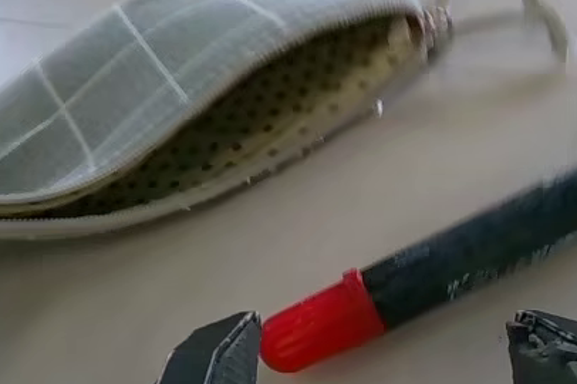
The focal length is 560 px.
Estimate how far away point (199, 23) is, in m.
0.207
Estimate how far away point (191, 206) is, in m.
0.205
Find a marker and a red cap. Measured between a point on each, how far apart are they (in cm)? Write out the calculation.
Marker: pixel (545, 218), depth: about 14.3 cm
Red cap: pixel (336, 320), depth: about 14.0 cm
Gap across the image: about 5.9 cm
Depth gap = 14.3 - 14.0 = 0.3 cm
Straight-line distance = sqrt(gap across the image^2 + depth gap^2) = sqrt(5.9^2 + 0.3^2) = 5.9 cm
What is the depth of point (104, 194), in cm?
19.7
